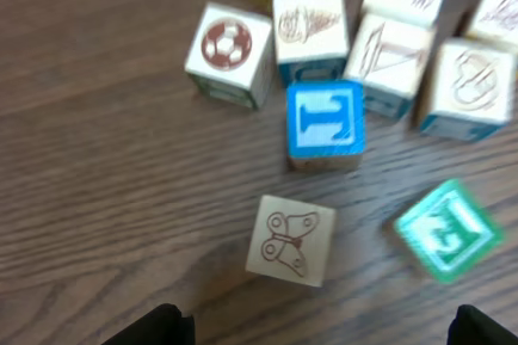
For the longest reach from an image edge to the green-faced cube at pixel x=446, y=229, should the arm enter from the left or right edge? Left
To slide the green-faced cube at pixel x=446, y=229 horizontally in the image until it touches the butterfly cube at pixel x=290, y=239, which way does the green-faced cube at pixel x=446, y=229 move, right or left? Left
